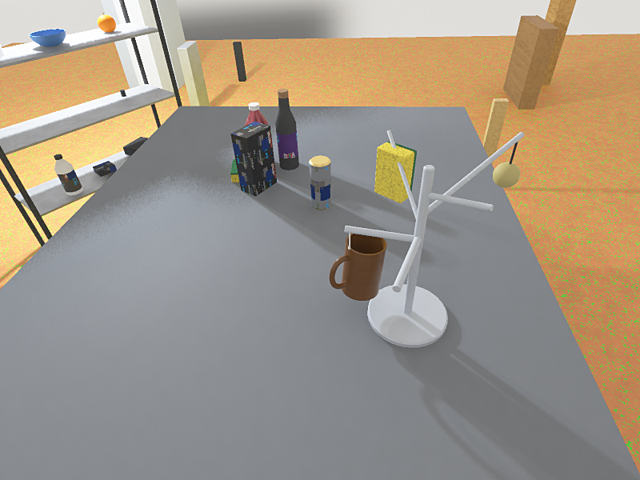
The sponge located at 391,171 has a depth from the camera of 704 mm.
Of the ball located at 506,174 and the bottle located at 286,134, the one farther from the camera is the bottle.
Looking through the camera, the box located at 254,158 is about 1060 mm away.
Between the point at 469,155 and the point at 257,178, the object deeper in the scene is the point at 469,155.
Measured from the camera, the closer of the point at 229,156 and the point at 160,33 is the point at 229,156.
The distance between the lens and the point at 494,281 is 835 mm.
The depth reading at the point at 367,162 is 1252 mm.
